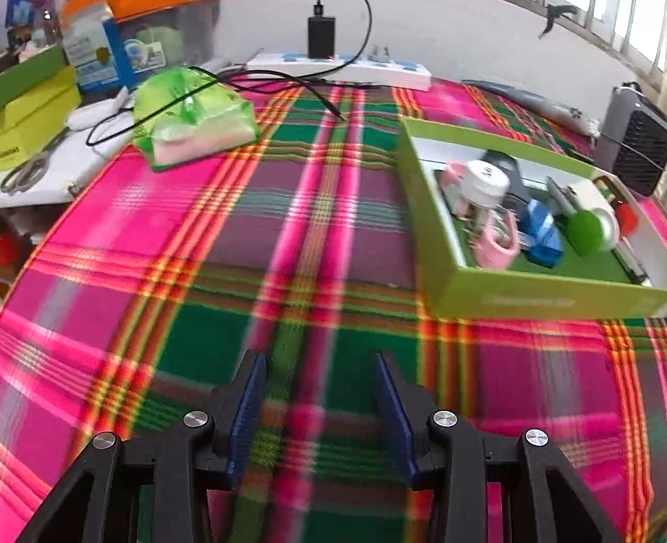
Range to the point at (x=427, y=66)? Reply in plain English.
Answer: 52.6 centimetres from the camera.
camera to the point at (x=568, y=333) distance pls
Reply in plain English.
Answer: Its depth is about 13.9 centimetres.
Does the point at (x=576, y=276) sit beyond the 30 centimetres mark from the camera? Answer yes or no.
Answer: no
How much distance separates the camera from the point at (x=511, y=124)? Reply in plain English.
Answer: Roughly 33.9 centimetres.
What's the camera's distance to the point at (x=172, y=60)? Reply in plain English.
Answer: Looks like 39.6 centimetres.
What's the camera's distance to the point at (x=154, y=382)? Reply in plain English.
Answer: Looks like 11.4 centimetres.
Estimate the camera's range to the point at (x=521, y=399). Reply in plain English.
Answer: I'd say 11.6 centimetres.
